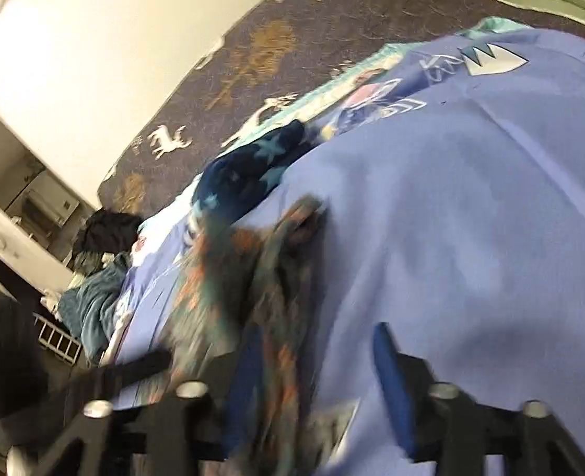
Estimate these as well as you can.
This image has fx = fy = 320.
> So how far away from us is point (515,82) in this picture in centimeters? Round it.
26 cm
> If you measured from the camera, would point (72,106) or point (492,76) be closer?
point (492,76)
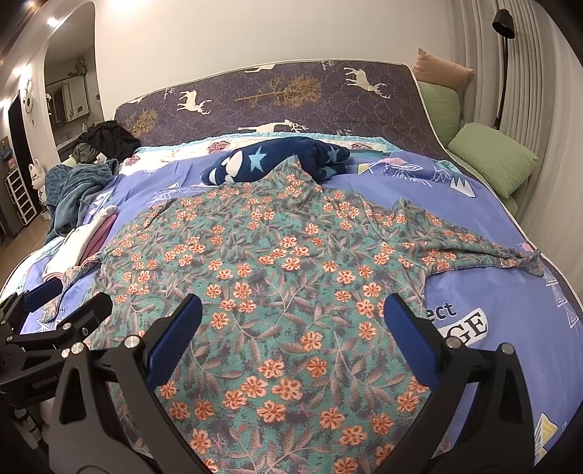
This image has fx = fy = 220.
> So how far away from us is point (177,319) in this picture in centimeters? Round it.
8 cm
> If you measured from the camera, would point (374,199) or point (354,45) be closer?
point (374,199)
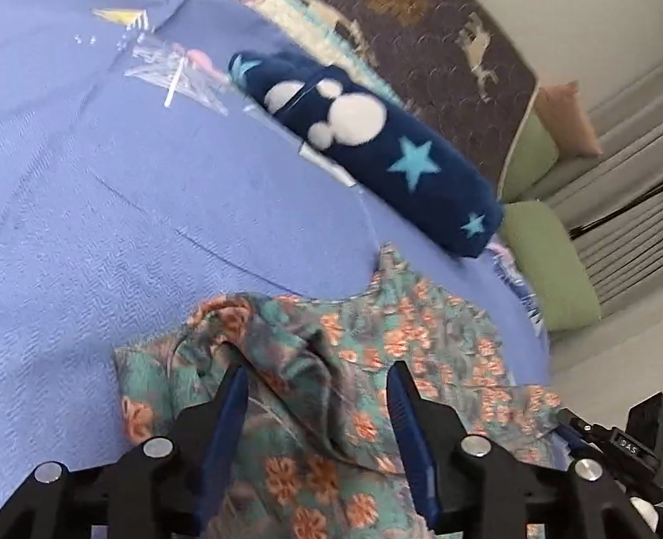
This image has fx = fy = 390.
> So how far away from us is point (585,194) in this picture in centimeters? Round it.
138 cm
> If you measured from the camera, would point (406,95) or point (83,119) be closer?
point (83,119)
